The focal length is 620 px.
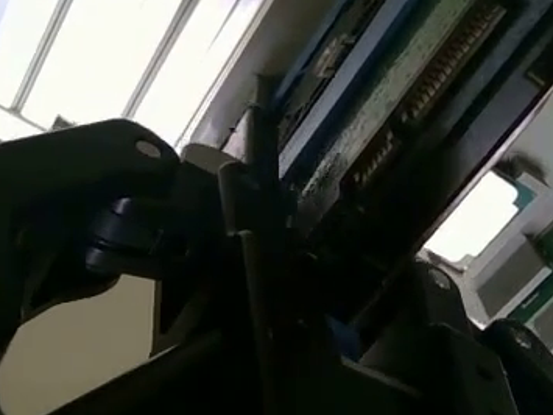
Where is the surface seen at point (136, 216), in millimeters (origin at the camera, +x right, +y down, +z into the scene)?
(-24, 1, 104)

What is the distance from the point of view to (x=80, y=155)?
10.1cm

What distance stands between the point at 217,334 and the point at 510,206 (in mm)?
199

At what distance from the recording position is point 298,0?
22.4 cm

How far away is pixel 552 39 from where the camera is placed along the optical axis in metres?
0.088

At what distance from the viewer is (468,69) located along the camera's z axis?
9.9 centimetres

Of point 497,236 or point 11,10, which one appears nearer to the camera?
point 11,10

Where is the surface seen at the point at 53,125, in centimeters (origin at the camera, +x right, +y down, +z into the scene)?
(-9.5, -3.5, 26.5)

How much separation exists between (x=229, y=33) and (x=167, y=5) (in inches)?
1.02

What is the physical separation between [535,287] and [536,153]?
0.058m

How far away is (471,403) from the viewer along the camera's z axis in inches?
3.34

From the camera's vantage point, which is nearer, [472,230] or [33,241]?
[33,241]

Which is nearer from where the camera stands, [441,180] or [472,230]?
[441,180]

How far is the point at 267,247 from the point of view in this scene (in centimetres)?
10.2

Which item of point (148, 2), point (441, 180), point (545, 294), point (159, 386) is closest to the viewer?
point (159, 386)

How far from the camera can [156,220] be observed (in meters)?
0.106

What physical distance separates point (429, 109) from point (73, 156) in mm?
59

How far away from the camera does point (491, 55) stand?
9.5cm

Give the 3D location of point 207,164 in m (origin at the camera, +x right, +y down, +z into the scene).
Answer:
(-0.014, -0.009, 0.127)

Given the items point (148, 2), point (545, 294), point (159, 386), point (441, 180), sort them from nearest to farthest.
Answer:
point (159, 386), point (441, 180), point (148, 2), point (545, 294)

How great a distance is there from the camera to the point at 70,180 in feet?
0.308

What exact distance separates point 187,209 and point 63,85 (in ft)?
0.559

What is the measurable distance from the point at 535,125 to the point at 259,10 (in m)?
0.119
